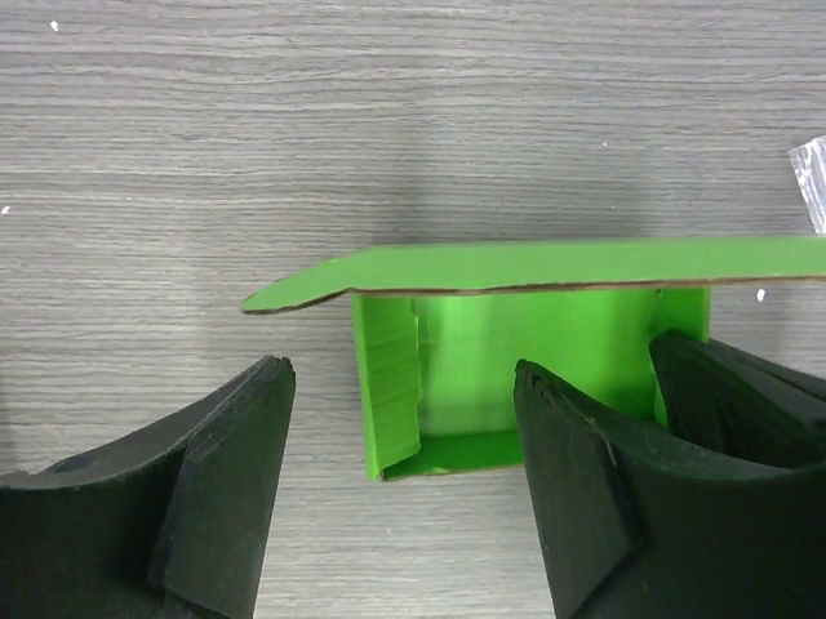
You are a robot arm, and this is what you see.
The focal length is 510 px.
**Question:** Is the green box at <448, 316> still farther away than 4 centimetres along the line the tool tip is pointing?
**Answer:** Yes.

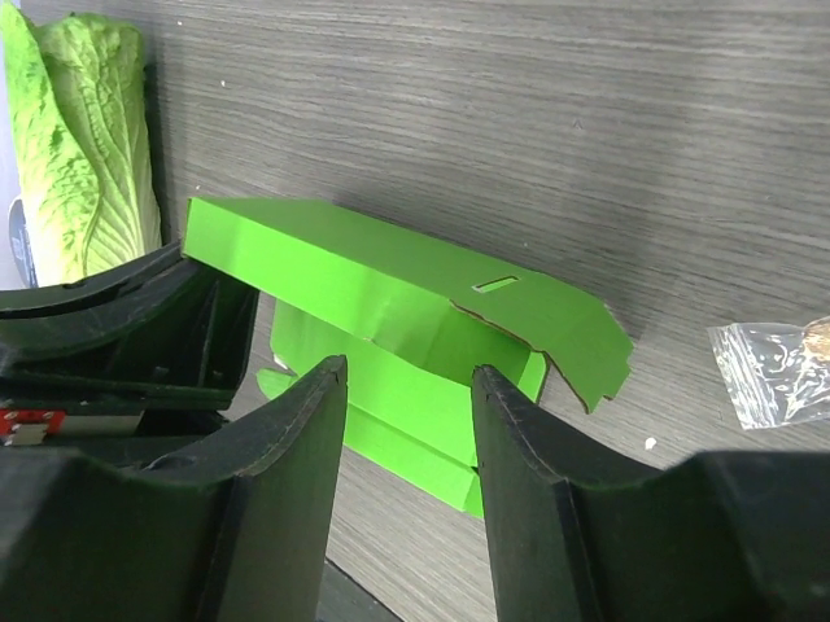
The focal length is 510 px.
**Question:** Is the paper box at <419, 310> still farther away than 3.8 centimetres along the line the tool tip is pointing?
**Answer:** No.

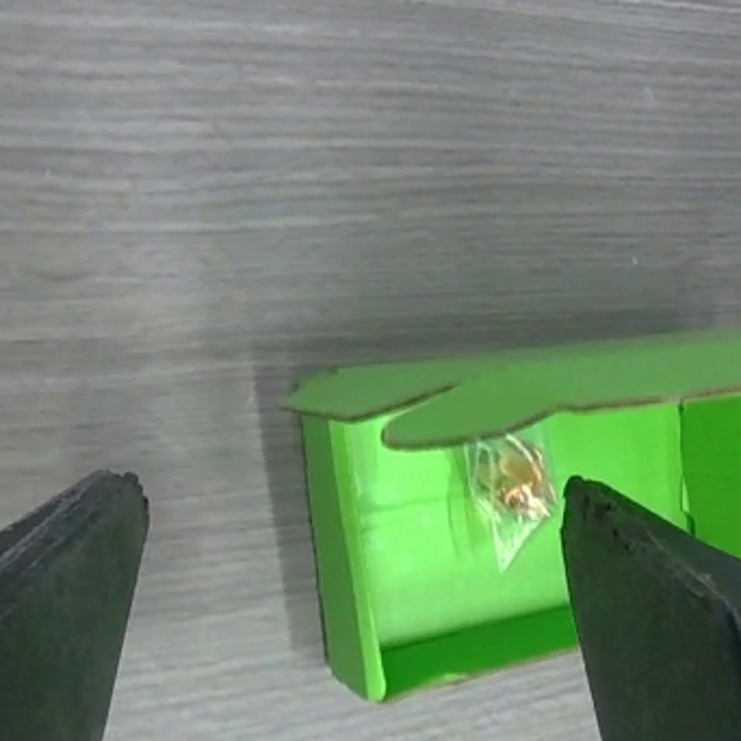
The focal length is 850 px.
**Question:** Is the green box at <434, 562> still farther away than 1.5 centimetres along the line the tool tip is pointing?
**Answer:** Yes.

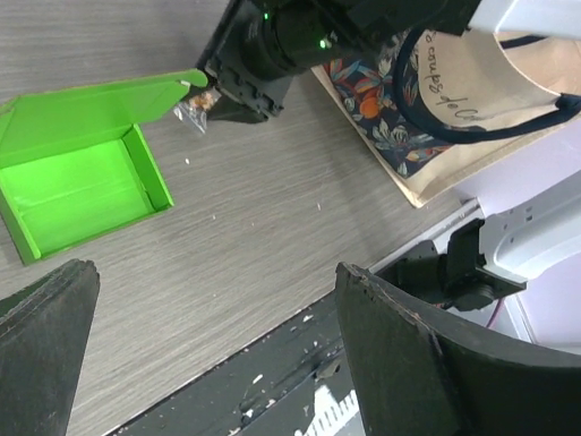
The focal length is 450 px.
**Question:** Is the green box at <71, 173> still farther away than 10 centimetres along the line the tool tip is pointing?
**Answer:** Yes.

